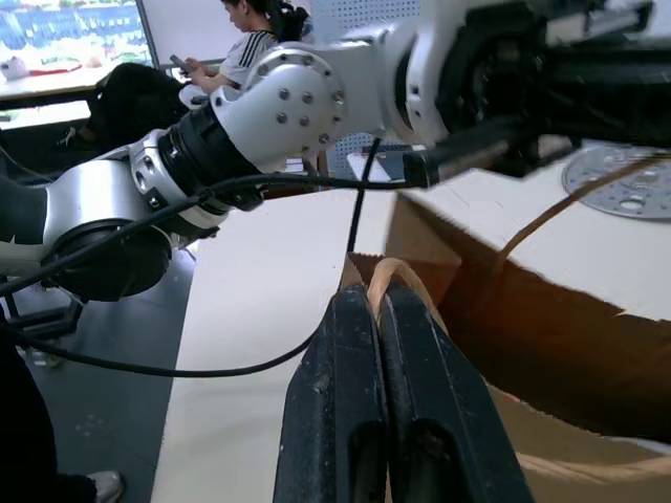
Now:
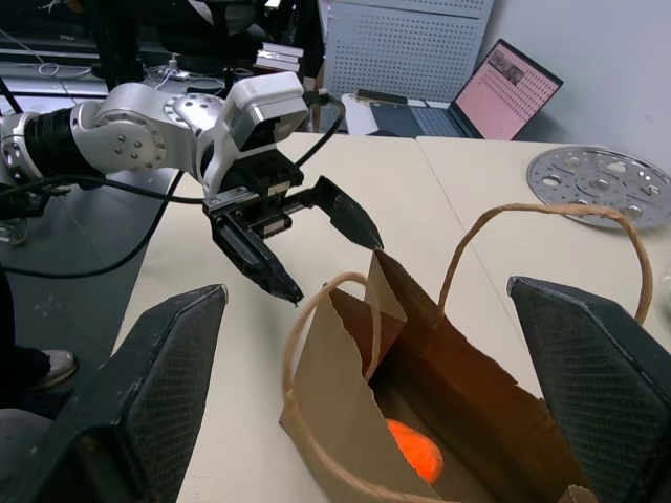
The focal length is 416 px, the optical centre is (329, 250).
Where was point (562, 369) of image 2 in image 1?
on the gripper
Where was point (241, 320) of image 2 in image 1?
hidden
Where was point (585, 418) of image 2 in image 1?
on the gripper
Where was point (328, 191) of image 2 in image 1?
moved
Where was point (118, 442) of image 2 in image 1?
on the gripper
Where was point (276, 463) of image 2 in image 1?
out of view
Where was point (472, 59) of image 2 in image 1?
hidden
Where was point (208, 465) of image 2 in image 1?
out of view
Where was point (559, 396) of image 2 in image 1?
on the gripper
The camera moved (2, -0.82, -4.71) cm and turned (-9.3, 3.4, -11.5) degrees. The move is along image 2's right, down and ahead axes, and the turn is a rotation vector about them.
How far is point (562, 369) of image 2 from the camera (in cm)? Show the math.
Same point in image 1: it moves with the camera, so can't triangulate
Depth by eye: about 8.2 cm
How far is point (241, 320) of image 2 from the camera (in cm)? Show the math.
Same point in image 1: hidden, so can't triangulate
Depth by eye: about 40.1 cm
